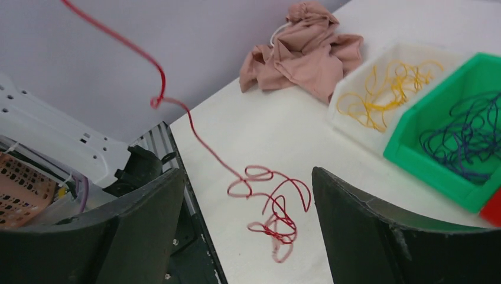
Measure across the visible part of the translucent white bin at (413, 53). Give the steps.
Real size ≈ 18.4 cm
Edge pixels: (346, 135), (426, 44)
Size in pixels = √((426 − 346)² + (135 − 44)²) = 121 px
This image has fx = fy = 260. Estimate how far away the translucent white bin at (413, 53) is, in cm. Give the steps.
Depth = focal length × real size / size in pixels = 260 × 18.4 / 121 = 39.5 cm
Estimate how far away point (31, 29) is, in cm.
51.4
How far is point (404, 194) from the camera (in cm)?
34.3
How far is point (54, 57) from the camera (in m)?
0.555
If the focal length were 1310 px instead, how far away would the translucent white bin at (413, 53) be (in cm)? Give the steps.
Depth = focal length × real size / size in pixels = 1310 × 18.4 / 121 = 199.2 cm
